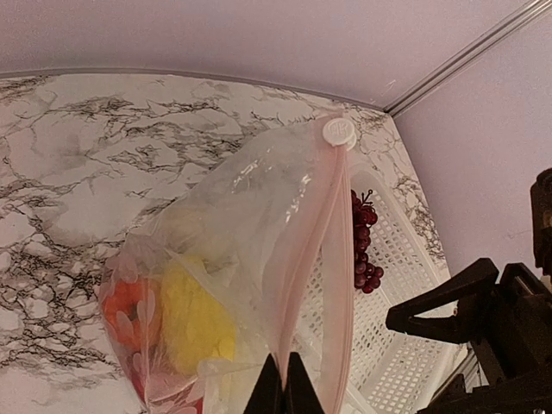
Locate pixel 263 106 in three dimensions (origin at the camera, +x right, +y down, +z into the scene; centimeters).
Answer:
(-3.3, -19.4, 50.9)

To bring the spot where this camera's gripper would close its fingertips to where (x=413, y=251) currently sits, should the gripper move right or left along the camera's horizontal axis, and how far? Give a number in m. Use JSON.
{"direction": "right", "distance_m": 0.214}

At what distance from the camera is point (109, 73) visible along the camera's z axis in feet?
1.216

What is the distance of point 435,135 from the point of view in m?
0.698

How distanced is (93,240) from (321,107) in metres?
0.506

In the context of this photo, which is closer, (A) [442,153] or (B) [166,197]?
(B) [166,197]

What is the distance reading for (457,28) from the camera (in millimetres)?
486

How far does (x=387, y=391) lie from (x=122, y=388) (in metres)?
0.374

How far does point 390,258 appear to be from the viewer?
468 millimetres

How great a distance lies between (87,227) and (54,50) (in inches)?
11.37

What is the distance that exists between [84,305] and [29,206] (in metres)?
0.138

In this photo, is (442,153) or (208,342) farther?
(442,153)

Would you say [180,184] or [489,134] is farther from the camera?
[489,134]

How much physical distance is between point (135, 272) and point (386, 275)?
39.9 cm

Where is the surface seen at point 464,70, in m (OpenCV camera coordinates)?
(0.480, -0.373, 0.598)

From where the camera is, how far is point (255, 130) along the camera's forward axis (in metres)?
0.478

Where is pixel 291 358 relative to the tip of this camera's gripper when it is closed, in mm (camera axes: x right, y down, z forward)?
(2, -7, -9)

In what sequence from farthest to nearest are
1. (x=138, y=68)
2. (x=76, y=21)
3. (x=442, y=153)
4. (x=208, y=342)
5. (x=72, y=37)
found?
(x=442, y=153), (x=138, y=68), (x=72, y=37), (x=76, y=21), (x=208, y=342)

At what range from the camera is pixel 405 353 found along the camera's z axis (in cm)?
43.9

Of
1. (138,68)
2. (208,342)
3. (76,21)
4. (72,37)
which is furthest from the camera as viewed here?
(138,68)

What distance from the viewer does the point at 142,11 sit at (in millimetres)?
316

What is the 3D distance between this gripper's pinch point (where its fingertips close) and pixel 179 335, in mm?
187

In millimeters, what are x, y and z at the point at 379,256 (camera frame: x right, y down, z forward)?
(168, 76, 478)

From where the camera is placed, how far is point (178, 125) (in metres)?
0.405

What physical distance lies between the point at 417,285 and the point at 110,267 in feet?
1.536

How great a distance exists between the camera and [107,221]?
309 mm

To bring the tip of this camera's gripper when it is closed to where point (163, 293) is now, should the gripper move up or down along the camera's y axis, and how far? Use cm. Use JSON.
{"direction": "down", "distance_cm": 2.6}
